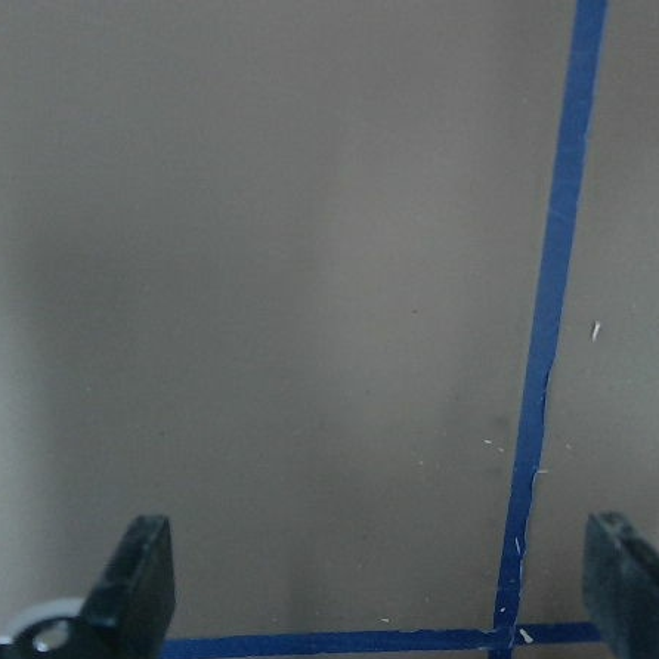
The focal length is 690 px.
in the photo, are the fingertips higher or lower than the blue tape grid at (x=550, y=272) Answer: Lower
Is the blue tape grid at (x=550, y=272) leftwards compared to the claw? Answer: No
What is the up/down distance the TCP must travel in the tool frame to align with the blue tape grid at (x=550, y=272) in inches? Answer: 2.0 inches up
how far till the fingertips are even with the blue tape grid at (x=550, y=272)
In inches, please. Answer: 3.3 inches
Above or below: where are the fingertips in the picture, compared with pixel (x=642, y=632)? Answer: Above
